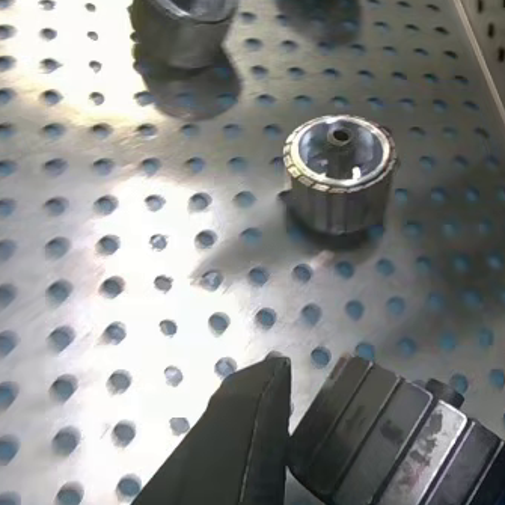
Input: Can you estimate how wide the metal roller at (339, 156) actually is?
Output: About 0.034m across.
